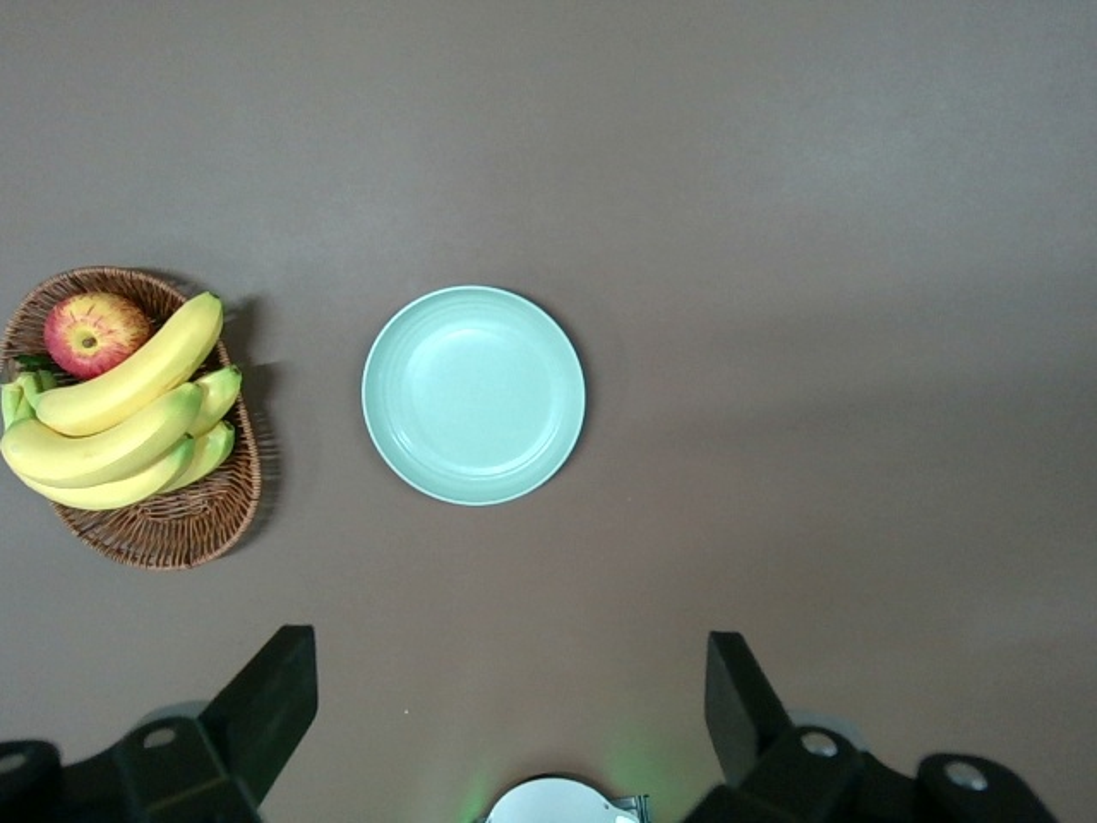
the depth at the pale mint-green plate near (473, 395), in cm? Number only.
60.8
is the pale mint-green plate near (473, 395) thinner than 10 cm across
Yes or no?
no
